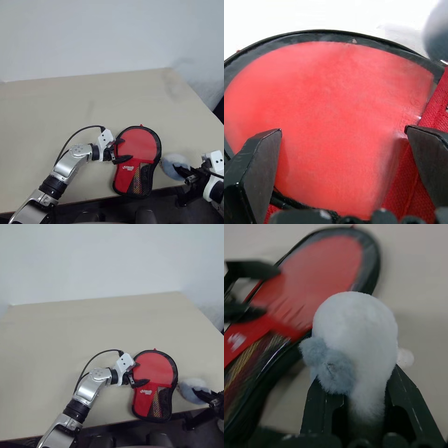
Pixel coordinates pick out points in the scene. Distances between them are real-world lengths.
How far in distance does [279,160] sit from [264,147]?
0.024 m

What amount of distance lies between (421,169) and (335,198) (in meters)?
0.043

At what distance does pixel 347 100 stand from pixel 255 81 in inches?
2.71

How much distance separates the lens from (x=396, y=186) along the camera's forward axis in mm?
92

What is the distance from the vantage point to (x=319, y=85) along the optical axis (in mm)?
137

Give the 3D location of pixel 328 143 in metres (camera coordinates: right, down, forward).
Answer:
(-0.004, 0.018, 0.105)

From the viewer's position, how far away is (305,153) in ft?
0.330

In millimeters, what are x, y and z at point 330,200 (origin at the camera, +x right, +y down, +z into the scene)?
(-3, 42, 86)

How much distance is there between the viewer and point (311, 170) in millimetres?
94

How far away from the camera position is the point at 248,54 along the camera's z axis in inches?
6.06

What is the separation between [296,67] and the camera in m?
0.148

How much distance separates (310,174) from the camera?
0.305ft

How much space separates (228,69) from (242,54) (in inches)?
0.87

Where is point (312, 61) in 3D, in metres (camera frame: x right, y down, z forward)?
(-0.020, -0.043, 0.156)

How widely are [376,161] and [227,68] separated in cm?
12.6

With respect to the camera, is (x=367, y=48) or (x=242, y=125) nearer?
(x=242, y=125)

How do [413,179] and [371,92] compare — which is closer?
[413,179]

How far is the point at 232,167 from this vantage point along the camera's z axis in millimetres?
61

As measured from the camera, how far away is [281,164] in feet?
0.311

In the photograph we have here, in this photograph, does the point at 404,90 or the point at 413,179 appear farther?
the point at 404,90

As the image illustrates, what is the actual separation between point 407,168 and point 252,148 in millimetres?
75
